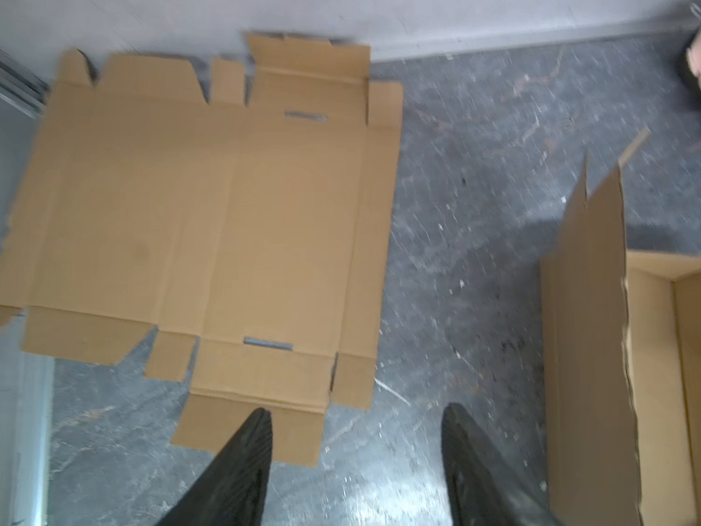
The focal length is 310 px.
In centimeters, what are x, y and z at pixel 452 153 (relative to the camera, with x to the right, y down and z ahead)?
(13.2, -13.3, 39.4)

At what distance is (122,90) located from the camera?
403mm

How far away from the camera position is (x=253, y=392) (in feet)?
1.171

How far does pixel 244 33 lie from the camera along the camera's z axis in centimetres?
38.9

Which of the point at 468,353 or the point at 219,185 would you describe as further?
the point at 219,185

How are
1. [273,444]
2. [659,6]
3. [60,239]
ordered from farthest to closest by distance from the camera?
1. [659,6]
2. [60,239]
3. [273,444]

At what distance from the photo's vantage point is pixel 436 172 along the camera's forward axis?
0.391m

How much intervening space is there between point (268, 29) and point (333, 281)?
310 millimetres

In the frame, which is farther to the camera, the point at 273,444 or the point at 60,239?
the point at 60,239

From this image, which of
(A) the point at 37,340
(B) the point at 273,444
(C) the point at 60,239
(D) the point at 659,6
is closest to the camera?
(B) the point at 273,444

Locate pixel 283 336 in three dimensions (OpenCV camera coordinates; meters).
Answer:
(-0.077, 0.078, 0.366)

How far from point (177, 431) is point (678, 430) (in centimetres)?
55.1

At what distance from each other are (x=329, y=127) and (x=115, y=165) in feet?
0.894

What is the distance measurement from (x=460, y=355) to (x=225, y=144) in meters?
0.377

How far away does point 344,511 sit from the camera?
34.3cm

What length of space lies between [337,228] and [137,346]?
26.2cm

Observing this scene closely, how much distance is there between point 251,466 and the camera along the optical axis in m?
0.080

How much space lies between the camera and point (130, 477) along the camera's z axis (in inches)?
13.78

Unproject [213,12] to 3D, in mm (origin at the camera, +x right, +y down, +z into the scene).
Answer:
(-162, -278, 361)

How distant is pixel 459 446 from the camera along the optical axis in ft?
0.260

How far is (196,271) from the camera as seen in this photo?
0.376 meters

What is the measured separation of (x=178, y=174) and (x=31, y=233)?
183 mm

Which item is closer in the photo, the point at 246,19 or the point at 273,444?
the point at 273,444
